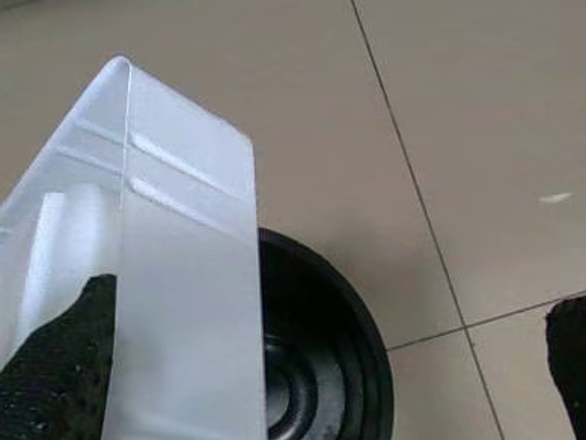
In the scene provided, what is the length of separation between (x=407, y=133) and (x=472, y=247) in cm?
15.0

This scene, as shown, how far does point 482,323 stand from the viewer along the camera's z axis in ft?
2.049

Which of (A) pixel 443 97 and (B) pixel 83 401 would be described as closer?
(B) pixel 83 401

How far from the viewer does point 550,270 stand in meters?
0.637

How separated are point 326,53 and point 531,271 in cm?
34.5

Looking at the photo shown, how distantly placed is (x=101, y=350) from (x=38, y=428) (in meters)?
0.018

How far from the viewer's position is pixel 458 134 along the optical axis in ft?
2.253

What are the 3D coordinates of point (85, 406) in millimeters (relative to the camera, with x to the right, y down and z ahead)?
(-26, 24, 76)

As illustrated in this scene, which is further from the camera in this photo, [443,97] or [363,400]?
[443,97]

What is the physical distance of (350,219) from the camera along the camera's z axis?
0.665 m

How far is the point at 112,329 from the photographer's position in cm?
8.9

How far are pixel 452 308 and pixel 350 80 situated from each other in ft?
0.945

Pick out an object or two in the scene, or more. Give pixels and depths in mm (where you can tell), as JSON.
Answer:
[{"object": "clear plastic insert", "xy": [173, 357]}, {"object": "bin", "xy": [326, 400], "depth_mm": 565}]

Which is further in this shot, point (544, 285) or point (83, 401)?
point (544, 285)

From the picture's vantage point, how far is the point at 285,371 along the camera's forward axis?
0.585 meters

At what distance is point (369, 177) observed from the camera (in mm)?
676

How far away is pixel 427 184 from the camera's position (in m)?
0.671

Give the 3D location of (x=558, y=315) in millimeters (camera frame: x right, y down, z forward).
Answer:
(43, 15, 94)
